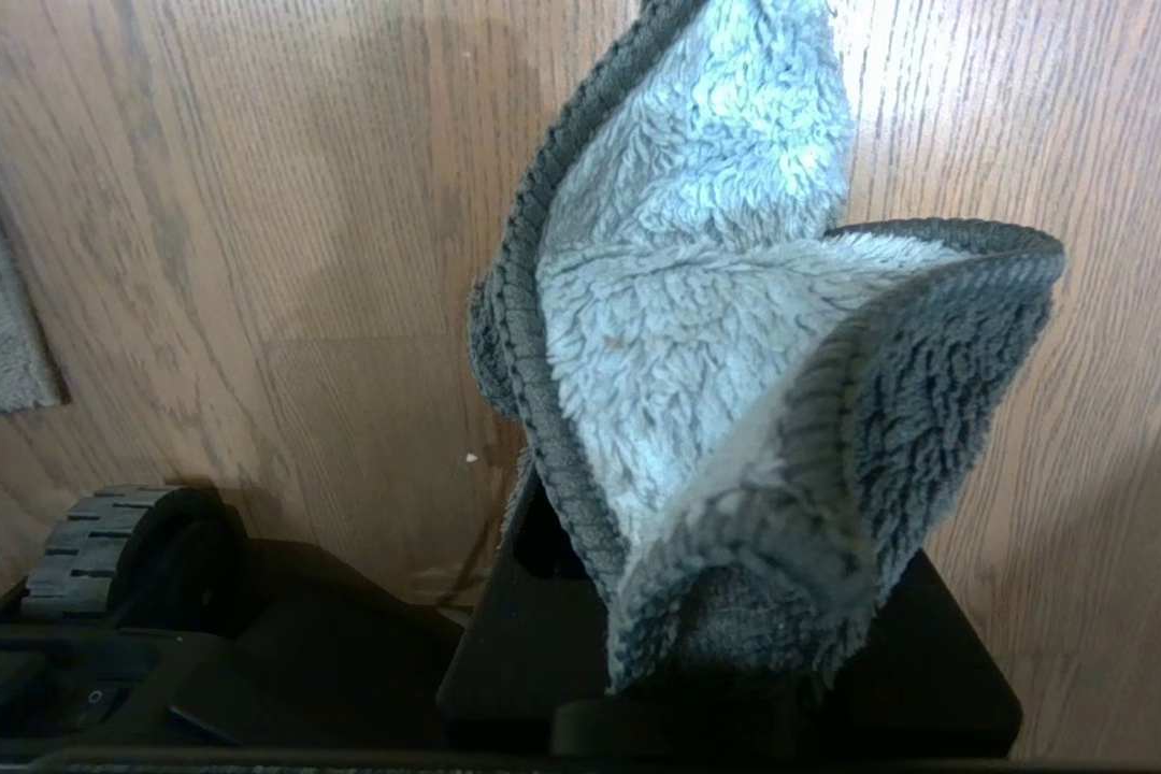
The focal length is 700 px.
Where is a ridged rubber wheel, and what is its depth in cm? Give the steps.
Position in the image: (120, 525)
Edges: (75, 504), (139, 579)
Span in pixels = sqrt((139 - 75)^2 + (579 - 504)^2) = 99 px
True span: about 6.0 cm
Distance = focal length * true span / span in pixels = 700 * 6.0 / 99 = 42.4 cm
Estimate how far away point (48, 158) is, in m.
0.420
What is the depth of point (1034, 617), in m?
0.560
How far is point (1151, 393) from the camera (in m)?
0.482
